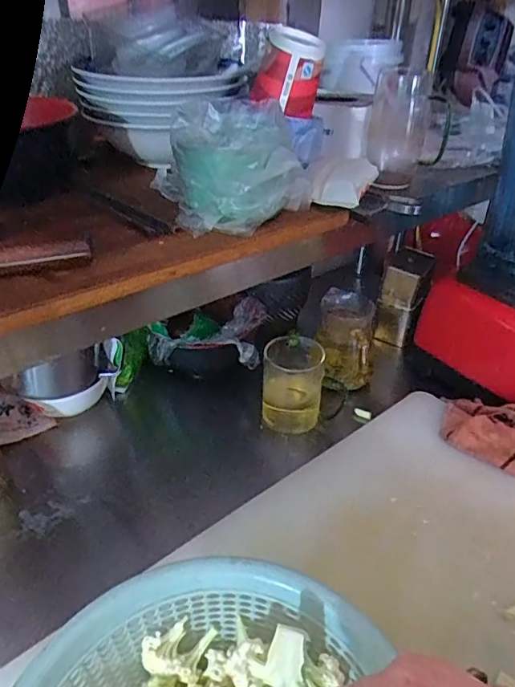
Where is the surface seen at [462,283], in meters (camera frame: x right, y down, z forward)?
(0.283, -0.082, 0.711)

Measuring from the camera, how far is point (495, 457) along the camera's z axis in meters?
0.624

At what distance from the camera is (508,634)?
0.469 m

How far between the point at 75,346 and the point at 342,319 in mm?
363

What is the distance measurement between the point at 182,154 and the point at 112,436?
44.9 cm

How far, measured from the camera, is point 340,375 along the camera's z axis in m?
0.771

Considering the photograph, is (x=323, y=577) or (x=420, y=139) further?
(x=420, y=139)

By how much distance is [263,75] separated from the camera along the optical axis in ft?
1.793

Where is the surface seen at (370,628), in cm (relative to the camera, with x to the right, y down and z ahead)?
(8.2, 20.8, 37.6)

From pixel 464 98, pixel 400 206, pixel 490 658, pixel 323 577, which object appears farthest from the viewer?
pixel 464 98

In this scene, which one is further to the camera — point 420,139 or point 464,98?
point 464,98

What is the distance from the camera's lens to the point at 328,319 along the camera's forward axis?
0.755 metres

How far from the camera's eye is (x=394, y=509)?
0.579m

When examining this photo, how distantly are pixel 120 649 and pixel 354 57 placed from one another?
79.9 centimetres

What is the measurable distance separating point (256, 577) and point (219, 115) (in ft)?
1.412

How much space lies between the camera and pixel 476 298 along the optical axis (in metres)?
0.696

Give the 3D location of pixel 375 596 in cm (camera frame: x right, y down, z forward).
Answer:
(11.6, 24.8, 50.4)

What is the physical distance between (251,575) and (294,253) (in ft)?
0.982

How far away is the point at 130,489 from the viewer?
2.481ft

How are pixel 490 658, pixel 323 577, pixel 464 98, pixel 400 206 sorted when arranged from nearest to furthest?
pixel 490 658, pixel 323 577, pixel 400 206, pixel 464 98

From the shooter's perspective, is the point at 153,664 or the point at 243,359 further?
the point at 243,359

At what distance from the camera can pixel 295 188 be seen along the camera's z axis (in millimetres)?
487

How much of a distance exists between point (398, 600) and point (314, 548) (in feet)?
0.305
